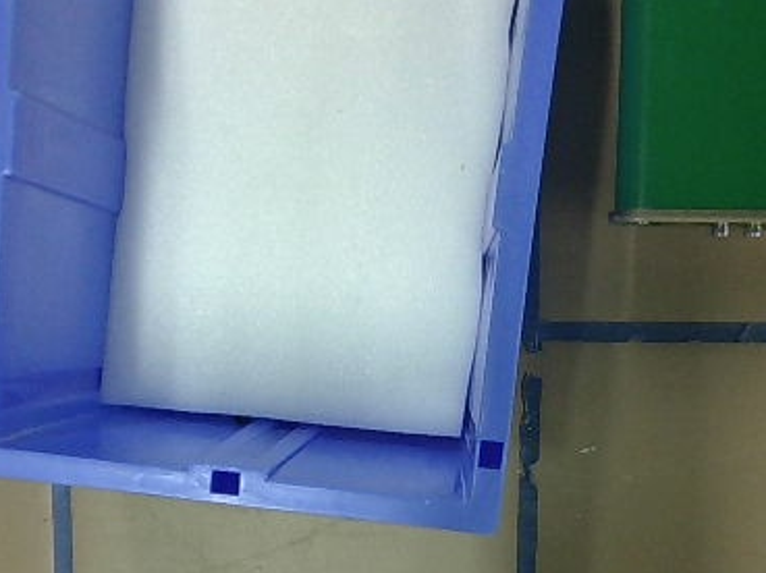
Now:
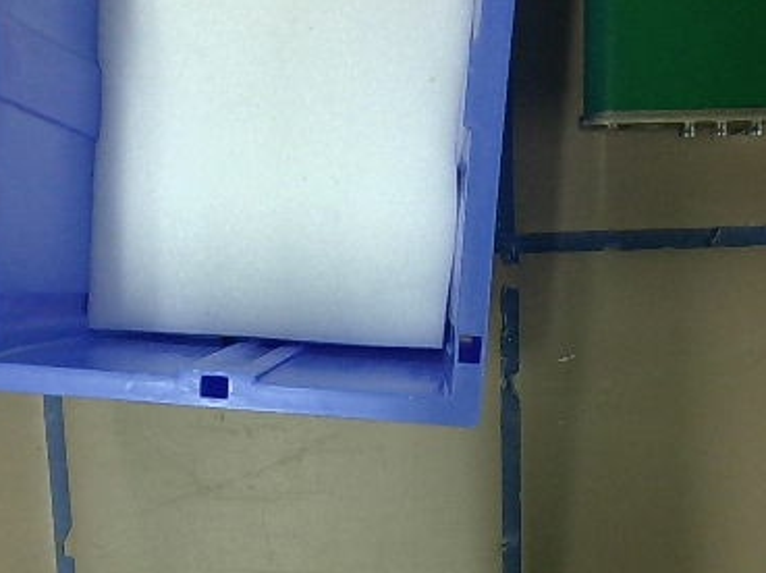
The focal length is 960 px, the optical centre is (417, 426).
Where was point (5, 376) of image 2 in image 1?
[11, 463]
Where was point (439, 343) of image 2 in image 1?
[457, 432]
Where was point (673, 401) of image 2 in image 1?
[696, 498]
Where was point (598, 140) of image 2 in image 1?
[628, 231]
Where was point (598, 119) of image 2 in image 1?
[630, 216]
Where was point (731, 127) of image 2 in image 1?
out of view
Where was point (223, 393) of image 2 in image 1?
[233, 489]
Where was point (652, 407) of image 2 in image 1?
[675, 504]
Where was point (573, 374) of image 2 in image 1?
[594, 466]
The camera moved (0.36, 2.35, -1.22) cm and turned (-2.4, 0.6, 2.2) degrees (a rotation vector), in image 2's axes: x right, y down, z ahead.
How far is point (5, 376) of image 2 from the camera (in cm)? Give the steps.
In image 1: (11, 463)
Lens distortion: small
Without the rotation = (11, 463) rotated by (2.4, -0.6, -2.2) degrees = (0, 439)
Disparity in y = 439 - 376 = 63 px
Pixels from centre = 439 - 426 = 13 px
Depth = (focal length * move down - pixels from centre * move ahead) / disparity = (960 * 2.35 - 13 * (-1.22)) / 63 = (2256 - (-15.86)) / 63 = 2271.86 / 63 = 36.1 cm
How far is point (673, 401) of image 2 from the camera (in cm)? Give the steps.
In image 1: (696, 498)
Lens distortion: small
Without the rotation = (696, 498) rotated by (2.4, -0.6, -2.2) degrees = (686, 447)
Disparity in y = 447 - 401 = 46 px
Pixels from centre = 447 - 426 = 21 px
Depth = (focal length * move down - pixels from centre * move ahead) / disparity = (960 * 2.35 - 21 * (-1.22)) / 46 = (2256 - (-25.62)) / 46 = 2281.62 / 46 = 49.6 cm
